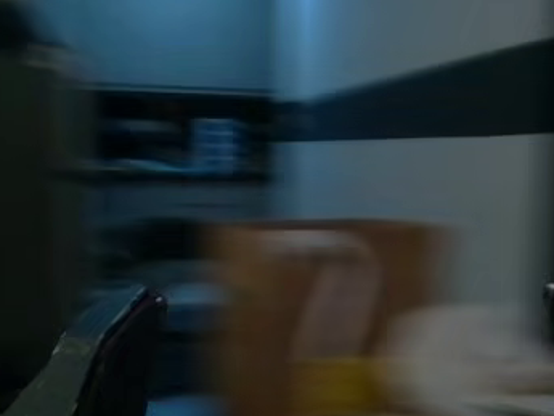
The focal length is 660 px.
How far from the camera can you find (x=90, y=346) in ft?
0.279

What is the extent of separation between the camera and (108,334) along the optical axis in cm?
8.7

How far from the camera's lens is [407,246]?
2.629 ft

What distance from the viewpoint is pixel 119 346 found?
0.087 m

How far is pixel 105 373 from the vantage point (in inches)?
3.26
